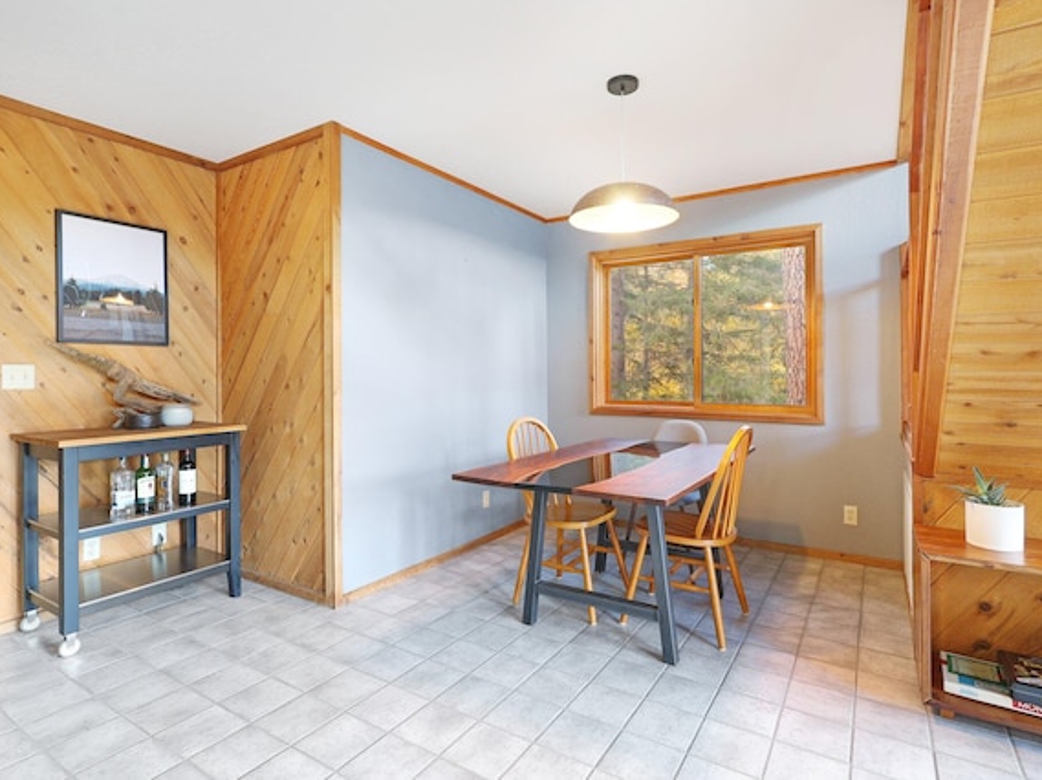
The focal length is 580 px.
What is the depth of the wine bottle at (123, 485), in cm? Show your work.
Edges: (122, 457), (122, 518)
Real span ≈ 29.0 cm
Apparent span = 518 - 457 = 61 px
Distance from the camera = focal length × real span / apparent span = 580 × 29.0 / 61 = 275.7 cm
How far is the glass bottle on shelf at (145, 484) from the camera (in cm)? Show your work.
Edges: (145, 454), (145, 514)
Real span ≈ 28.3 cm
Apparent span = 514 - 454 = 60 px
Distance from the camera = focal length × real span / apparent span = 580 × 28.3 / 60 = 273.6 cm
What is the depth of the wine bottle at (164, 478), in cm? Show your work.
Edges: (165, 452), (166, 510)
Real span ≈ 29.3 cm
Apparent span = √((166 - 165)² + (510 - 452)²) = 58 px
Distance from the camera = focal length × real span / apparent span = 580 × 29.3 / 58 = 293.0 cm
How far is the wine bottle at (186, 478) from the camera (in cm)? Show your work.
Edges: (187, 449), (187, 506)
Real span ≈ 28.6 cm
Apparent span = 506 - 449 = 57 px
Distance from the camera = focal length × real span / apparent span = 580 × 28.6 / 57 = 291.0 cm
